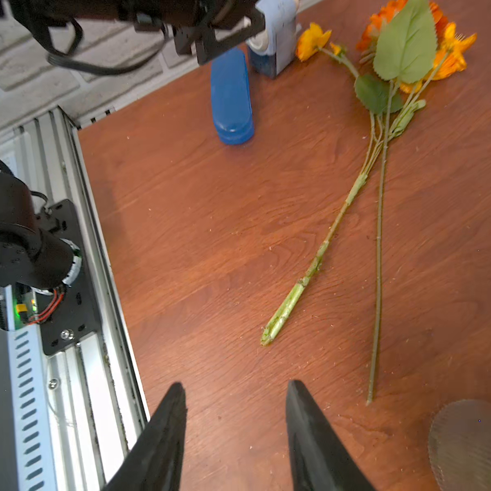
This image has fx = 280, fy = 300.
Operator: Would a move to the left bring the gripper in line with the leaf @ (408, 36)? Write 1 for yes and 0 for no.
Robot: 0
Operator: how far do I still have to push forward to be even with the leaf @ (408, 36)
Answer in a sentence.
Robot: Ignoring sideways offset, the leaf @ (408, 36) is ahead of the fingertips along the approach axis by 35 centimeters.
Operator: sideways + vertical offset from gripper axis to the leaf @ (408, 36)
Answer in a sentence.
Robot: In the end effector's frame, pointing the fingers straight at the leaf @ (408, 36) calls for a shift of 22 centimeters right and 15 centimeters up.
